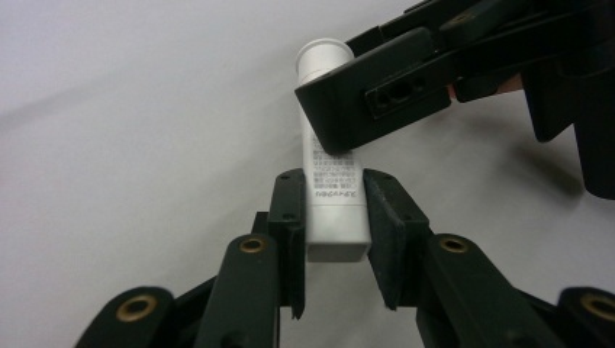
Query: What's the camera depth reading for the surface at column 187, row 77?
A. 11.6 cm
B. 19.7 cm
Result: B. 19.7 cm
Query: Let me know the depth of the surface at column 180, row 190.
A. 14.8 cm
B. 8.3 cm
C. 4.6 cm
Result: A. 14.8 cm
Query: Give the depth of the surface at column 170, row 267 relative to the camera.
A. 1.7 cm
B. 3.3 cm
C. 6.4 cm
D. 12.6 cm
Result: D. 12.6 cm
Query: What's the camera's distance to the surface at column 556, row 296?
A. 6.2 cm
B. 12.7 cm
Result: B. 12.7 cm
